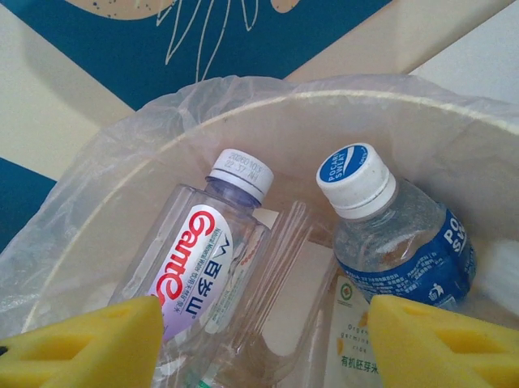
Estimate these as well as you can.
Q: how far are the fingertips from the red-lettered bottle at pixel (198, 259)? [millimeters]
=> 49 mm, roughly.
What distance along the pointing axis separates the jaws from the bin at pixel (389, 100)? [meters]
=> 0.056 m more.
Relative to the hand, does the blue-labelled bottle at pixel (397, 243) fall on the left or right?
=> Easy: right.
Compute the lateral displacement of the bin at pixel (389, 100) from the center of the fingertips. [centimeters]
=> 4.8 cm right or so.
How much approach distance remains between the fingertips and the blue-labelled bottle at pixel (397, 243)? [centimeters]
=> 5.1 cm or so.
